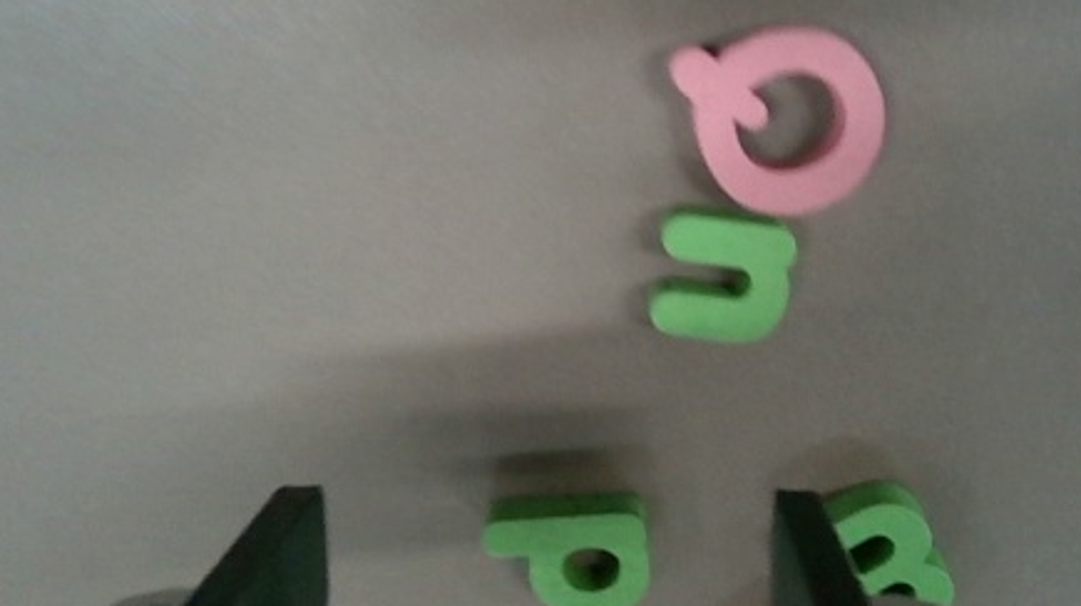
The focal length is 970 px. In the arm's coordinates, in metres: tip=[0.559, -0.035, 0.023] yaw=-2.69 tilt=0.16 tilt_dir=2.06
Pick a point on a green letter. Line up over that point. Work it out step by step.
Green letter: pixel (577, 550)
Going straight down, the gripper lands at: (554, 470)
Offset right in the picture ≈ 0.005 m
Offset up in the picture ≈ -0.018 m
Picture right, in the arm's axes = (cos(yaw), sin(yaw)) = (cos(-2.69), sin(-2.69)) = (-0.900, -0.436)
Picture up, in the arm's axes = (-sin(yaw), cos(yaw)) = (0.436, -0.900)
Move = offset right × picture right + offset up × picture up = 0.005 × (-0.900, -0.436) + (-0.018) × (0.436, -0.900) = (-0.012, 0.014) m
New position = tip + move = (0.559, -0.035) + (-0.012, 0.014) = (0.547, -0.021) m
Length of the move = √((-0.012)² + 0.014²) = 0.018 m
Lined up already (within 0.02 m)? 0.018 < 0.02, so yes
